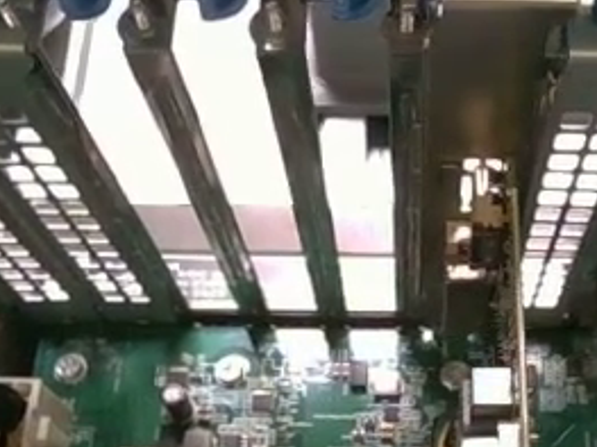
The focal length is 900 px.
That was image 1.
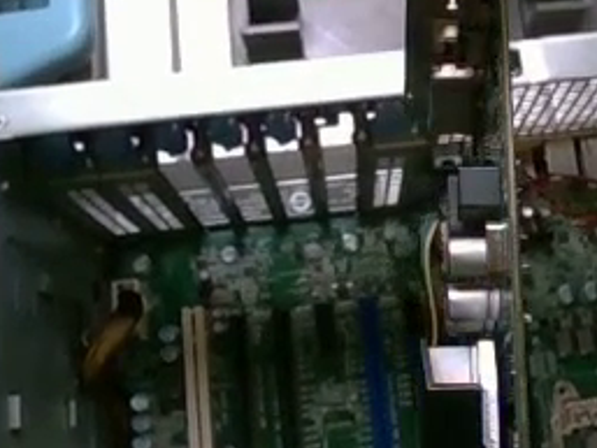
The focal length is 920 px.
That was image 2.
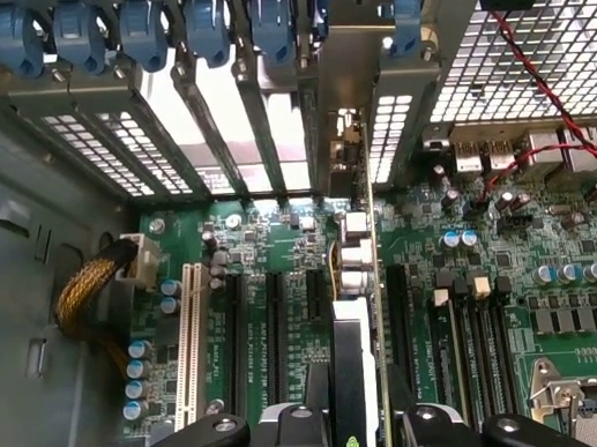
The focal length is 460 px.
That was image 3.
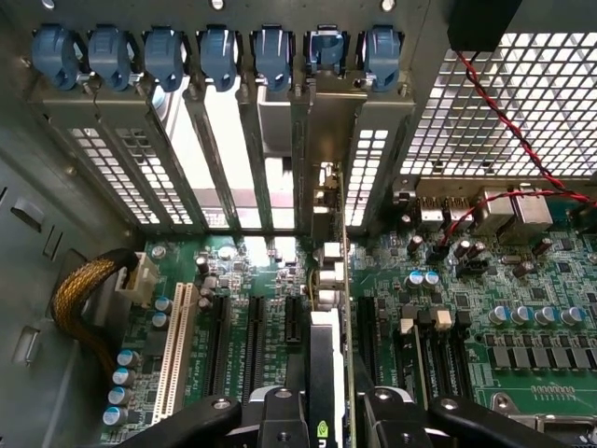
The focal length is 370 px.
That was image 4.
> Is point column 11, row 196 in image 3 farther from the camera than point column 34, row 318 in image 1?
Nope
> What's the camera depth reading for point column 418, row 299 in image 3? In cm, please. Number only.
22.8
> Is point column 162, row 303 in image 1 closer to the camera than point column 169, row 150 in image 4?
Nope
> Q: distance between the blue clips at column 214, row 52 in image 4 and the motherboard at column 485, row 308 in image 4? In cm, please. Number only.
19.3
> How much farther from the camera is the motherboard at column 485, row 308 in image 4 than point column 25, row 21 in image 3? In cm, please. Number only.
6.9
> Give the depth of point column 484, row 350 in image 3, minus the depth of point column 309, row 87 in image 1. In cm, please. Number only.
6.4
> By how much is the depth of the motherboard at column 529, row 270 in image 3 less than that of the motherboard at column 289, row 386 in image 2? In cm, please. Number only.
20.7
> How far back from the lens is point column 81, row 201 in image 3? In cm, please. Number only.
21.0
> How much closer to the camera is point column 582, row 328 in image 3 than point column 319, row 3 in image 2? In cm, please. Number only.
28.0
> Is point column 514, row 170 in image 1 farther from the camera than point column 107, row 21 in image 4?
Yep
